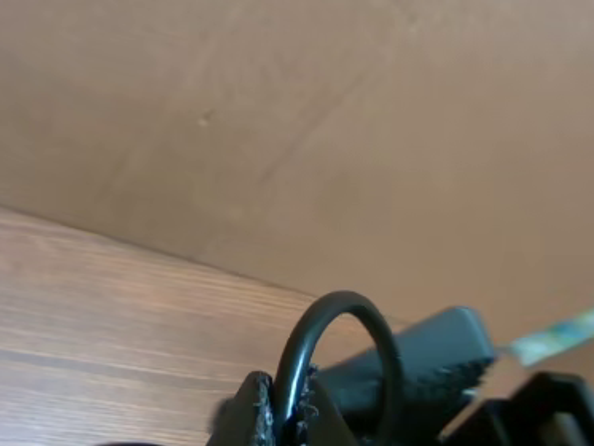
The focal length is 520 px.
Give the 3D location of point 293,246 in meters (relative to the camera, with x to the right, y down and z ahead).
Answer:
(-0.004, 0.031, 0.696)

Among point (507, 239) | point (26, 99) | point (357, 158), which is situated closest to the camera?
point (26, 99)

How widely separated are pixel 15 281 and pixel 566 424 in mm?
545

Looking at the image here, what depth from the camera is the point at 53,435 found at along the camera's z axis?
0.487 meters

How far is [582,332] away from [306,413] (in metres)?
1.077

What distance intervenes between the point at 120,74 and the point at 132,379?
0.321m

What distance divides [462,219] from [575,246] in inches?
8.20

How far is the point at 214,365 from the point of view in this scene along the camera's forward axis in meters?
0.632

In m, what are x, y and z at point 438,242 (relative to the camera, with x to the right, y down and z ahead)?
(0.196, 0.027, 0.719)

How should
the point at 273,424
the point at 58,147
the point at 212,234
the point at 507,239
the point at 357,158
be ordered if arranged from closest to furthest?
the point at 273,424 → the point at 58,147 → the point at 357,158 → the point at 212,234 → the point at 507,239

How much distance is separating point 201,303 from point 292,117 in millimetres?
284

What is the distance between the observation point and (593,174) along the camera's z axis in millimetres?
630

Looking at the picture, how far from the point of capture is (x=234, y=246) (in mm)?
684

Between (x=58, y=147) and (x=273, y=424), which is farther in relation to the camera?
(x=58, y=147)

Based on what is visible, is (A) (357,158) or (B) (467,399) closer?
(B) (467,399)

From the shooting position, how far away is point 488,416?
162 mm

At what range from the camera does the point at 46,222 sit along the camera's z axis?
1.973 feet

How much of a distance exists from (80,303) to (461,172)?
0.459 metres

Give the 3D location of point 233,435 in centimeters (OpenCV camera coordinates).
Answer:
(-0.9, 2.9, 7.1)

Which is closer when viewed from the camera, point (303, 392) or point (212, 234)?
point (303, 392)

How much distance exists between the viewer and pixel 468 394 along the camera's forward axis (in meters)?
0.152

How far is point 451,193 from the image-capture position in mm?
639

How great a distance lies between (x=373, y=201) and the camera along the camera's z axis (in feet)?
2.092
